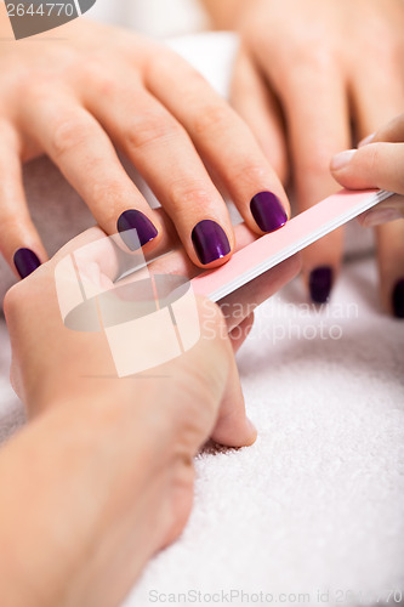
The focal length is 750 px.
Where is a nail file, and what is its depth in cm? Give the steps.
Pixel: (286, 240)
Edges: (194, 291), (381, 189)
Size in the image = sqrt((381 - 194)^2 + (291 - 189)^2) = 213 px
Real size ≈ 7.2 cm
Depth = focal length * real size / size in the image = 750 * 7.2 / 213 = 25.4 cm
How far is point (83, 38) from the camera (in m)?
0.338
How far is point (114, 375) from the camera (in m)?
0.200
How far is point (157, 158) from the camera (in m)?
0.287
